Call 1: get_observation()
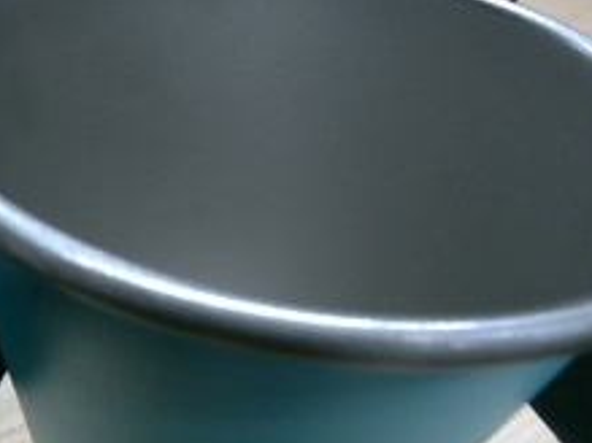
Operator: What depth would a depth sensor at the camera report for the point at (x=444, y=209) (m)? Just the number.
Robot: 0.097
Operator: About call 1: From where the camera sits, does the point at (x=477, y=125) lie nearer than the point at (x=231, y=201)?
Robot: Yep.
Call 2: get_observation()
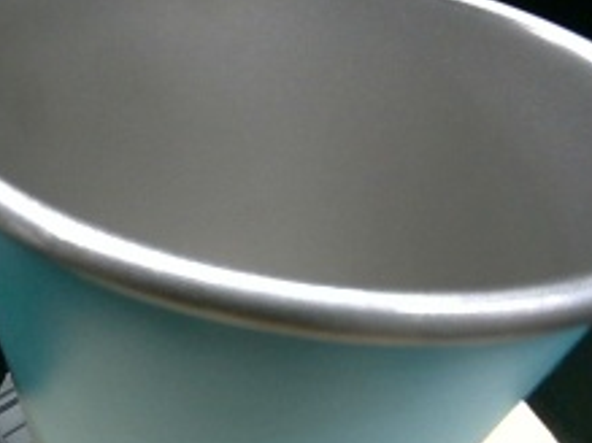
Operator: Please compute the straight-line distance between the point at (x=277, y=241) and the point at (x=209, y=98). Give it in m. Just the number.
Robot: 0.035
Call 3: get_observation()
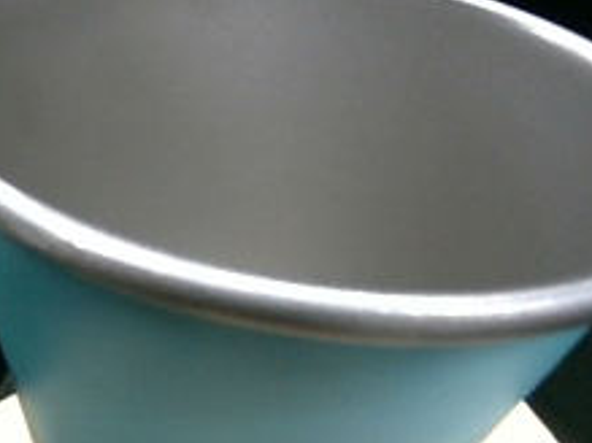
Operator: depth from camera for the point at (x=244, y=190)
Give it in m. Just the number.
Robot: 0.120
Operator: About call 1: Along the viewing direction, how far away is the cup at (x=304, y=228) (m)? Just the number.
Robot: 0.116
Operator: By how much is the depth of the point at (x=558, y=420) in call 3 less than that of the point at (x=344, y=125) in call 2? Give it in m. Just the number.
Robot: 0.025
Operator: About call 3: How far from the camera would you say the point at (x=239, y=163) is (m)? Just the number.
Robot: 0.117
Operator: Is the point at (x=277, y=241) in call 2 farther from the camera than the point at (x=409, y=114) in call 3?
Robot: Yep.
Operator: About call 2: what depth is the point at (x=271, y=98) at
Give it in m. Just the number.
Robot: 0.114
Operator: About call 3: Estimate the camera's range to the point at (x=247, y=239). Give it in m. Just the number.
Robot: 0.125
